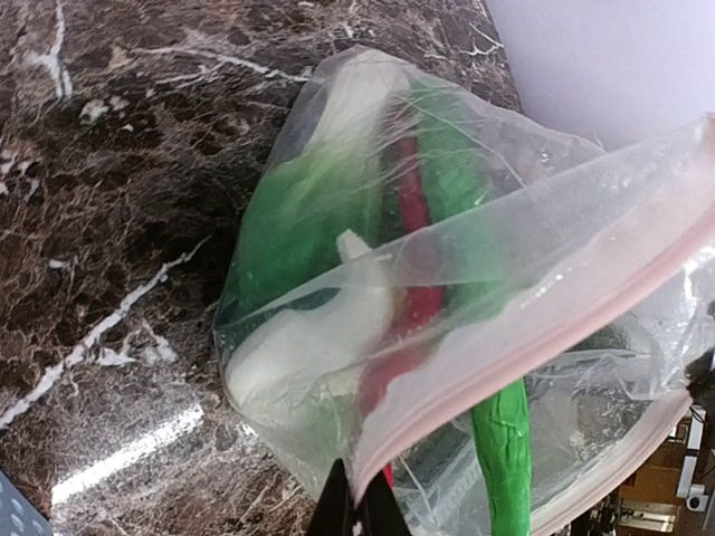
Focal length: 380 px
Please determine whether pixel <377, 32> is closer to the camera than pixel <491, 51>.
Yes.
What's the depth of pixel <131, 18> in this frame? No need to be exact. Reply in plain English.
I'd estimate 17 cm.
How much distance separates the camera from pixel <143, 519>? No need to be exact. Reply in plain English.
It's 17 cm away.
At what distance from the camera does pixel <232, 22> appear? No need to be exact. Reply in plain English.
22 cm or so.
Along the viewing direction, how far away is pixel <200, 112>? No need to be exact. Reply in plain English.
That's 20 cm.
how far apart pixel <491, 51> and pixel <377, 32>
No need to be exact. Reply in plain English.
That's roughly 28 cm.
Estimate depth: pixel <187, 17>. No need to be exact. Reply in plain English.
About 19 cm.
